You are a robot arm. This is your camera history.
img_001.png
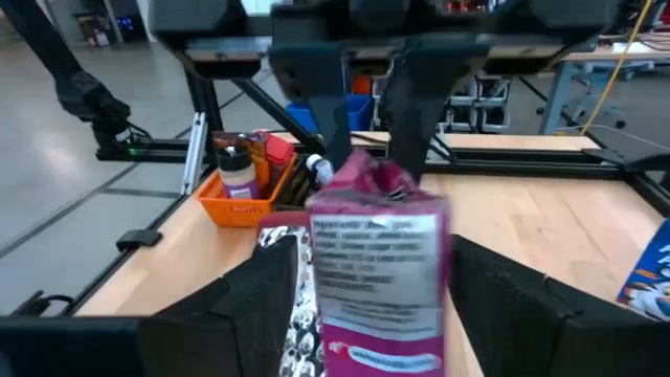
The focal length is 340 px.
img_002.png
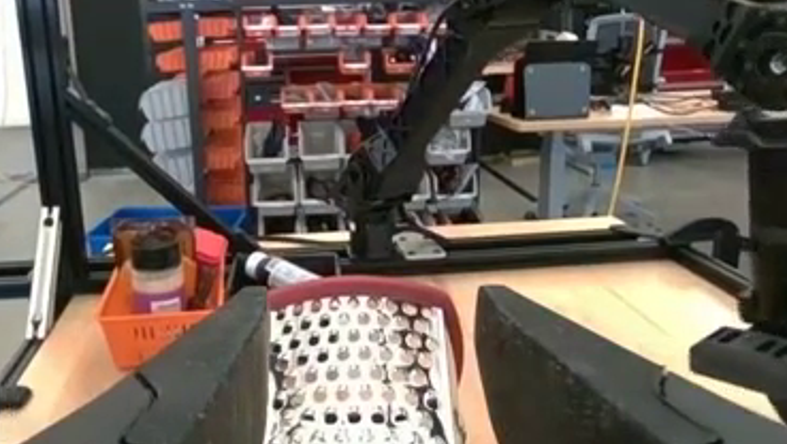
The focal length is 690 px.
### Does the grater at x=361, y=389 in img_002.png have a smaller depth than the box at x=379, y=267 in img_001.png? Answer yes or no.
No

